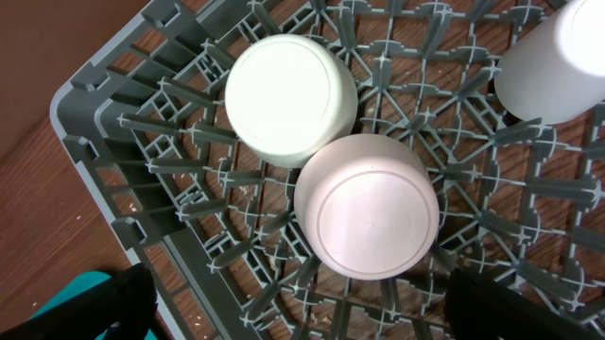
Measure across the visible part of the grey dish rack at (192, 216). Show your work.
True span ≈ 46.0 cm
Edge pixels: (77, 169), (591, 169)
Span in the image = 591 − 77 = 514 px
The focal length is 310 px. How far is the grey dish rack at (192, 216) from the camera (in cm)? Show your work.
Distance from the camera = focal length × true span ÷ span in the image = 310 × 46.0 ÷ 514 = 27.7 cm
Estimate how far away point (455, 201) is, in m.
0.29
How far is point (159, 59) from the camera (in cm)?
31.8
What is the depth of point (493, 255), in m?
0.29
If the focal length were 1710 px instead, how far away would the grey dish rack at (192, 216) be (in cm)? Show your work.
Distance from the camera = focal length × true span ÷ span in the image = 1710 × 46.0 ÷ 514 = 153.0 cm
